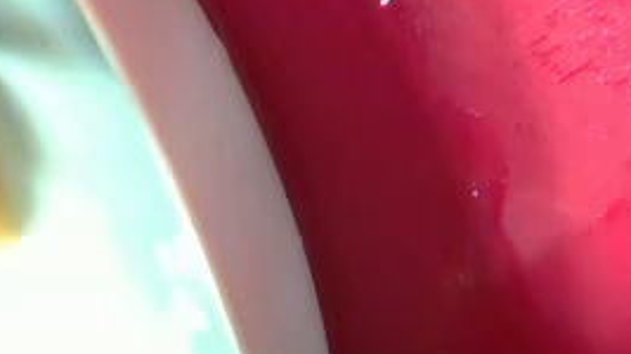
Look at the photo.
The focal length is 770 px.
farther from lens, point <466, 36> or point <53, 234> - Point <53, 234>
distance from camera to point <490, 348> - 7.7 centimetres
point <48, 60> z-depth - 10.9 centimetres
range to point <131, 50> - 7.8 centimetres
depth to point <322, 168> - 8.5 centimetres
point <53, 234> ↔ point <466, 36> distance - 7.8 centimetres
